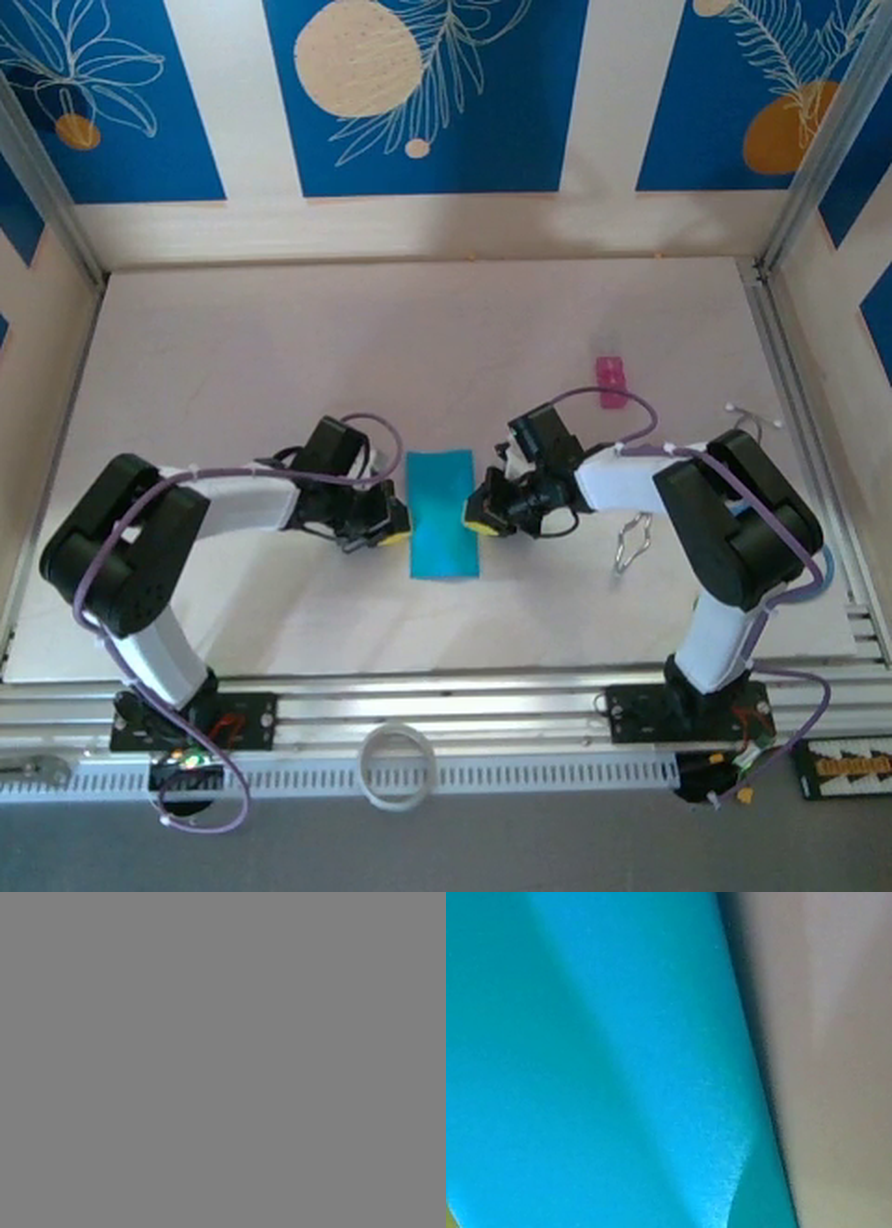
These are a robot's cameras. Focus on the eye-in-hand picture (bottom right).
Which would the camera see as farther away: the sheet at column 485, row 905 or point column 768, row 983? The sheet at column 485, row 905.
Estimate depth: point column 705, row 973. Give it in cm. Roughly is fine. 7 centimeters.
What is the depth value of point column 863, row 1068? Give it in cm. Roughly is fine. 6 centimeters.
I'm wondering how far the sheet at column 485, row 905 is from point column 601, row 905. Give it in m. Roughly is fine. 0.03 meters.
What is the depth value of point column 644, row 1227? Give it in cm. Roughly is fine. 10 centimeters.
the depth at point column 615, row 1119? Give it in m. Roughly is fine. 0.09 meters.
